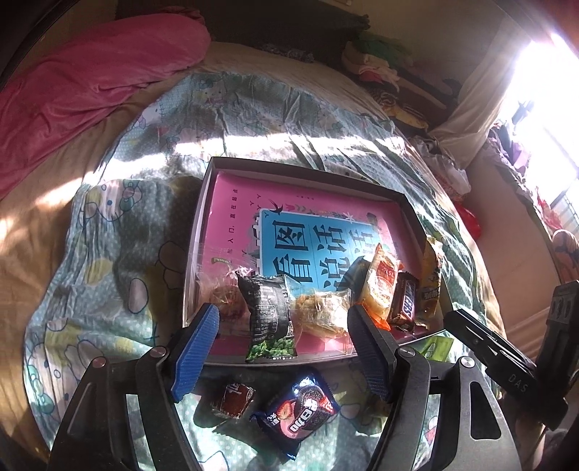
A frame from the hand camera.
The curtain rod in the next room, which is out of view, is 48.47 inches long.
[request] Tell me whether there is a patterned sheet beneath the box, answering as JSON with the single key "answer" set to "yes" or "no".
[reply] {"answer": "yes"}
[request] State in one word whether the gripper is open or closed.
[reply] Open
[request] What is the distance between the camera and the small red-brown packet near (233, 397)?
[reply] 133 mm from the camera.
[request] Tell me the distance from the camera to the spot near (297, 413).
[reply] About 137 mm.
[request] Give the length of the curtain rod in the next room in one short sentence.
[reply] The curtain rod in the next room is 48.47 inches long.
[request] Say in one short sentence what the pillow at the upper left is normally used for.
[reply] It is normally used for resting the head on.
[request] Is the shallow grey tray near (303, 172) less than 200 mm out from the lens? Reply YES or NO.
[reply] NO
